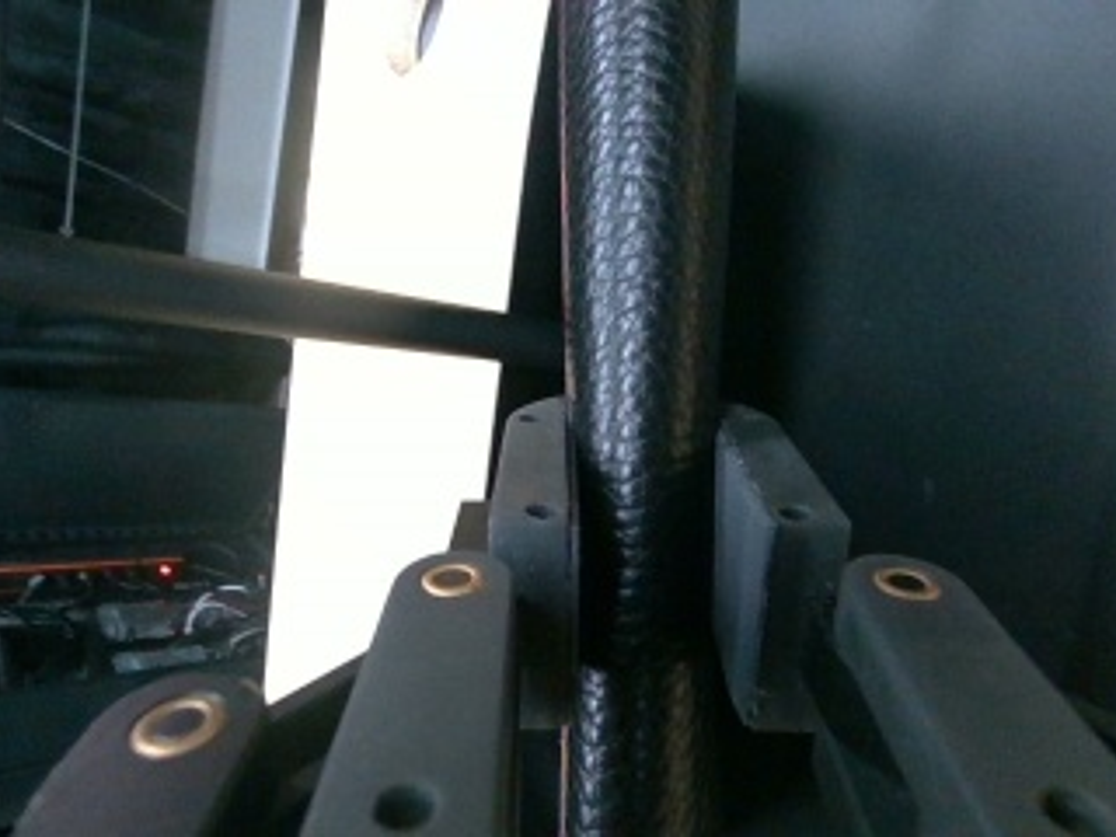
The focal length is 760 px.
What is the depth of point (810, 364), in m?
0.162
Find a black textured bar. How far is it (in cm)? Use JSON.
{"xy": [646, 50], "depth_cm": 8.9}
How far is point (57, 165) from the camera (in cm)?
133.7
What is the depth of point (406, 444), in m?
0.289
